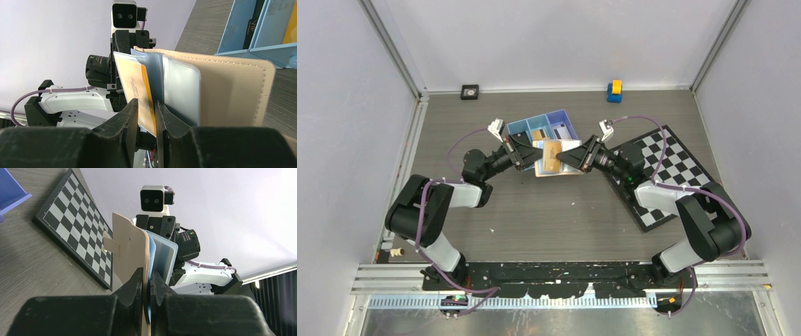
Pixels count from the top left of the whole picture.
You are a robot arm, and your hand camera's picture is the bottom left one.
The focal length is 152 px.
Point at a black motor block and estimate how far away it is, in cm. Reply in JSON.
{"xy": [187, 243], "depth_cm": 32.8}
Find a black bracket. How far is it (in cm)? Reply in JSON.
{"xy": [155, 226], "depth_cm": 26.0}
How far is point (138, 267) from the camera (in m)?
0.14
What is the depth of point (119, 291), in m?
0.09
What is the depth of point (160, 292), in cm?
8.5
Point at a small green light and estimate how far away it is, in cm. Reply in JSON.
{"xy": [192, 232], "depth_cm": 33.7}
